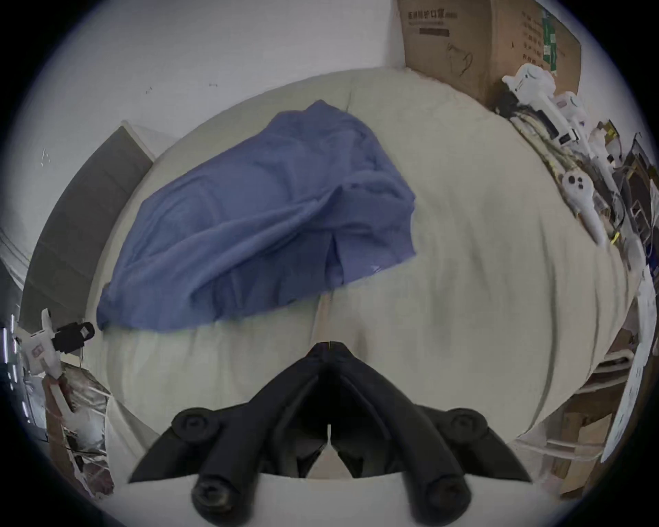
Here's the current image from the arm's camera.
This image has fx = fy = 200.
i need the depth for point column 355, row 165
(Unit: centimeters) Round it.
22 cm
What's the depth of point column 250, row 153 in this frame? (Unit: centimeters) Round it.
29 cm
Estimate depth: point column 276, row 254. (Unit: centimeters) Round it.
18 cm
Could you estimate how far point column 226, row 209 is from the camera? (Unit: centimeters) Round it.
24 cm
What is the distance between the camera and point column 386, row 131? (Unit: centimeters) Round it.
25 cm
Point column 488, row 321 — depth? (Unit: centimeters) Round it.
12 cm
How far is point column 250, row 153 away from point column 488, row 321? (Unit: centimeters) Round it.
40 cm
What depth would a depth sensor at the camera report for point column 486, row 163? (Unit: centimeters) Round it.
19 cm
